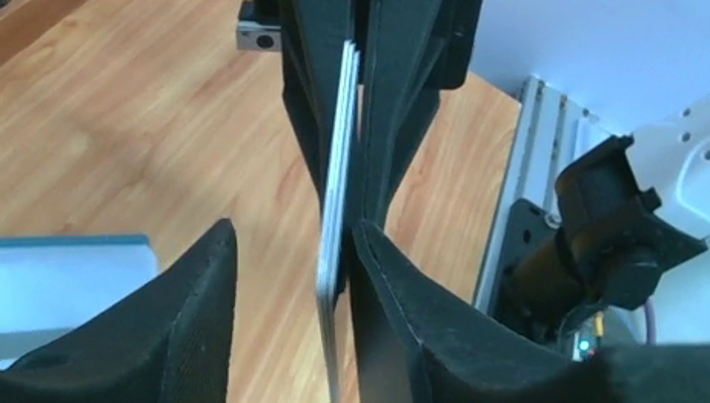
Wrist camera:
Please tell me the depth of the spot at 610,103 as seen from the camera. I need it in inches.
about 29.8 in
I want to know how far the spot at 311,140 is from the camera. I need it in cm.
about 20.0 cm
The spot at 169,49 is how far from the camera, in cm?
about 51.6 cm
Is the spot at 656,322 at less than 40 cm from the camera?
nope
